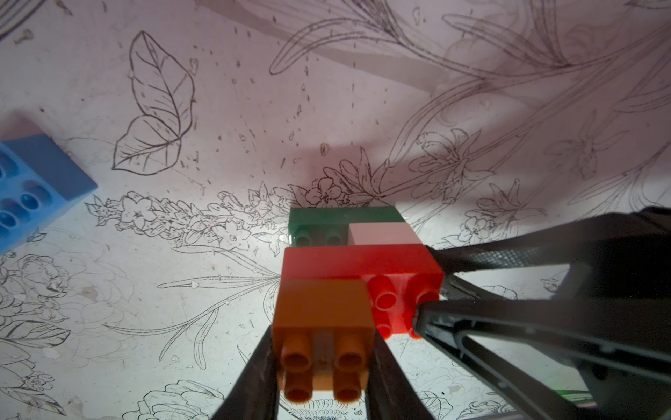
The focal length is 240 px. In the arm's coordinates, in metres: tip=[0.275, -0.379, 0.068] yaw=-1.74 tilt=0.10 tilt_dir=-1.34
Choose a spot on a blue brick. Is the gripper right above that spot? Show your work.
Blue brick: pixel (45, 184)
Going straight down, the gripper lands at: (325, 339)
Gap right in the image ≈ -0.123 m
Gap up in the image ≈ 0.051 m
Image right, in the arm's axes = (cos(yaw), sin(yaw)) = (cos(-1.74), sin(-1.74)) = (-0.168, -0.986)
Image up, in the arm's axes = (-sin(yaw), cos(yaw)) = (0.986, -0.168)
Move = gap right · image right + gap up · image up = -0.123 · (-0.168, -0.986) + 0.051 · (0.986, -0.168) = (0.071, 0.113) m
New position = tip + move = (0.275, -0.379) + (0.071, 0.113) = (0.346, -0.266) m
Distance to move = √(0.071² + 0.113²) = 0.133 m
Lined up (within 0.02 m)? 0.133 ≥ 0.02, so no
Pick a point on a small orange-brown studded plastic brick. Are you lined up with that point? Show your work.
Small orange-brown studded plastic brick: pixel (322, 322)
Going straight down, the gripper lands at: (325, 339)
Gap right in the image ≈ -0.001 m
Gap up in the image ≈ 0.025 m
Image right, in the arm's axes = (cos(yaw), sin(yaw)) = (cos(-1.74), sin(-1.74)) = (-0.168, -0.986)
Image up, in the arm's axes = (-sin(yaw), cos(yaw)) = (0.986, -0.168)
Move = gap right · image right + gap up · image up = -0.001 · (-0.168, -0.986) + 0.025 · (0.986, -0.168) = (0.025, -0.003) m
New position = tip + move = (0.275, -0.379) + (0.025, -0.003) = (0.300, -0.382) m
Distance to move = √(0.025² + (-0.003)²) = 0.025 m
Lined up (within 0.02 m)? 0.025 ≥ 0.02, so no
